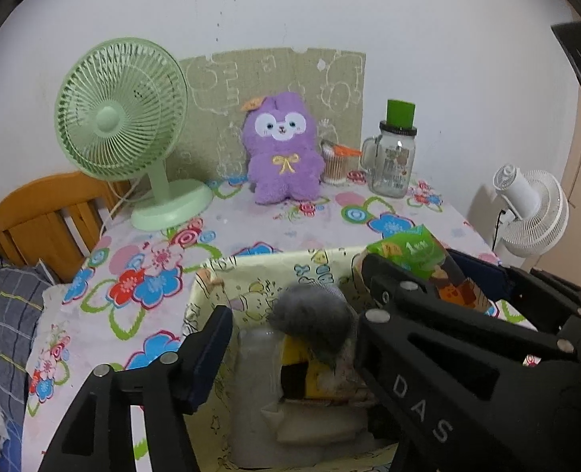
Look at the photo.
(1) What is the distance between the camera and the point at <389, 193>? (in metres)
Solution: The depth is 0.437 meters.
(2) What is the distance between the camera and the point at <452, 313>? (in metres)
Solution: The depth is 0.059 meters.
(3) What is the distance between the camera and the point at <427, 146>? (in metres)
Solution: The depth is 0.532 meters.
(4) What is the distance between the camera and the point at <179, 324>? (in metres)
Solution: The depth is 0.237 meters.
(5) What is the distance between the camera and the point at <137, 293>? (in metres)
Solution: The depth is 0.271 meters.
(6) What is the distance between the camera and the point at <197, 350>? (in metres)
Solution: The depth is 0.075 meters.
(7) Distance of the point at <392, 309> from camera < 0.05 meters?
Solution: No.
